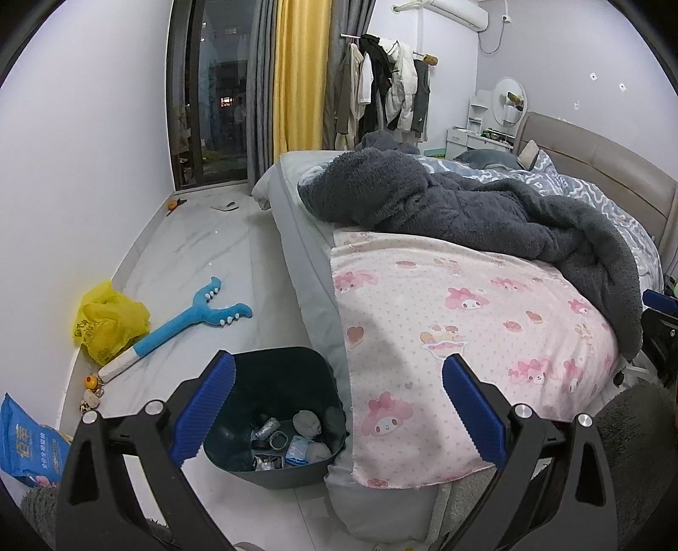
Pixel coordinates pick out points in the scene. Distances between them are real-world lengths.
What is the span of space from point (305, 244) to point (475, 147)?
2.273 m

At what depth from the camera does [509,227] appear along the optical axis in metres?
0.433

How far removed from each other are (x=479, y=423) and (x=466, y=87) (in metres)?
3.084

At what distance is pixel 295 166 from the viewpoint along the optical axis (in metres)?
0.949

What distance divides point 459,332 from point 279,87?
2008 millimetres

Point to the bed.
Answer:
(466, 322)

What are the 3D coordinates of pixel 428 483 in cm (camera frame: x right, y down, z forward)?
(8.9, 19.9, 18.7)

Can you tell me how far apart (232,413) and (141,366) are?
0.481 meters

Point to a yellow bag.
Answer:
(108, 322)

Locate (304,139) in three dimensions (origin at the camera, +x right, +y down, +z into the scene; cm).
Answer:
(-26.4, -112.5, 184.9)

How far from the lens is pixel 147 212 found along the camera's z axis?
134.0cm

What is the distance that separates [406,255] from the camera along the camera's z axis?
1.352 feet

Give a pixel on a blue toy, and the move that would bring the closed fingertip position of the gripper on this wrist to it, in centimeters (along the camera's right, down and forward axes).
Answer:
(191, 318), offset (-52.3, 9.9, 69.4)

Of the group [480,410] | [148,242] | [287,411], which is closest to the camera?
[480,410]

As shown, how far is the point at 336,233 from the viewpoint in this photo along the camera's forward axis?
1.522ft

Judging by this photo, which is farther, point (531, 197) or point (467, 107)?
point (467, 107)

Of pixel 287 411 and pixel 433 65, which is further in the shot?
pixel 433 65

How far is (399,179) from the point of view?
42.1 centimetres

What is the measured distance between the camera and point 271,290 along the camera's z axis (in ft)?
3.357

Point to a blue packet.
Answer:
(30, 445)

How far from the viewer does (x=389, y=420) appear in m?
0.245

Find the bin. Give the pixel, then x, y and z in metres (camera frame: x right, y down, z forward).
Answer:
[271, 420], at (-0.162, 0.344, 0.566)
